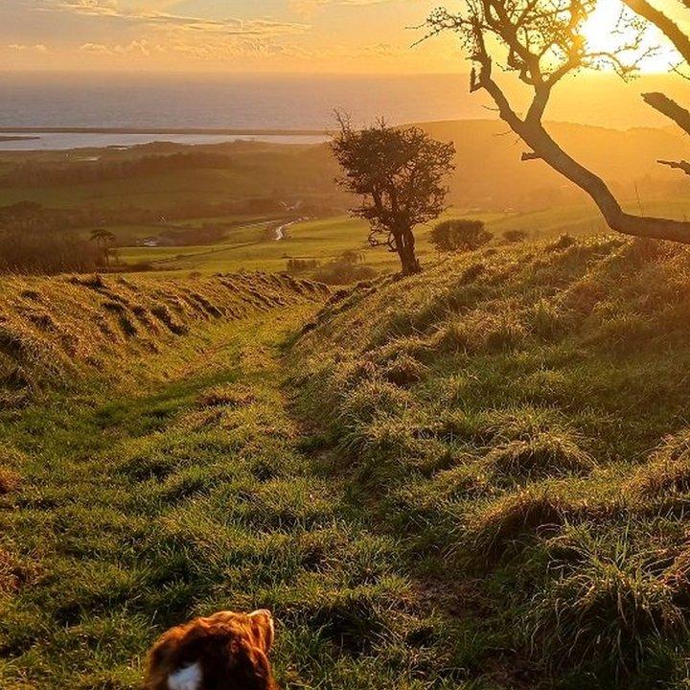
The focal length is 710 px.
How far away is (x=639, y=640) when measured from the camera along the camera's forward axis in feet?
16.1

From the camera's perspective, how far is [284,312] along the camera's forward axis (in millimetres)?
37047

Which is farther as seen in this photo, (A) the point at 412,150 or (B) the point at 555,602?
(A) the point at 412,150

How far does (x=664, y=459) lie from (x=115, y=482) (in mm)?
7306

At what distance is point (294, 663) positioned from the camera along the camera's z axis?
5.44 m

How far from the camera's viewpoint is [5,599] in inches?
261

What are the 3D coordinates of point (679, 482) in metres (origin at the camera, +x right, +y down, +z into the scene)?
(3.21, 1.32, 6.72)

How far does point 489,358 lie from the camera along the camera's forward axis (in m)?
12.4

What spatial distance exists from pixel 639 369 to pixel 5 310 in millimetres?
14952

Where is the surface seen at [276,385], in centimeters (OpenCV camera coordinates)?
(-163, 97, 1699)

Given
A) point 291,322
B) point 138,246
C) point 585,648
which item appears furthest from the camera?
point 138,246

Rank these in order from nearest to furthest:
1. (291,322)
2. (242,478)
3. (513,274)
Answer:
1. (242,478)
2. (513,274)
3. (291,322)

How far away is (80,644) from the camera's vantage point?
5889 millimetres

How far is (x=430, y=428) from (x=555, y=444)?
2.12 metres

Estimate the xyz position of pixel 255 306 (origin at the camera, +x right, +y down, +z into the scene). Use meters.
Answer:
(-4.61, -2.00, 36.64)

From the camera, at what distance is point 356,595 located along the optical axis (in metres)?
6.14

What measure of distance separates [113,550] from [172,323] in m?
17.9

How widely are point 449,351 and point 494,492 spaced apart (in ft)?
20.0

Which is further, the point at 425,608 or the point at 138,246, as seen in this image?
the point at 138,246

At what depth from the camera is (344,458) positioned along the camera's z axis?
1026cm

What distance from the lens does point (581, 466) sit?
797 cm

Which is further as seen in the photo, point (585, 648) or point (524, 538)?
point (524, 538)

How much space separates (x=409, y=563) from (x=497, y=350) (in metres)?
6.54
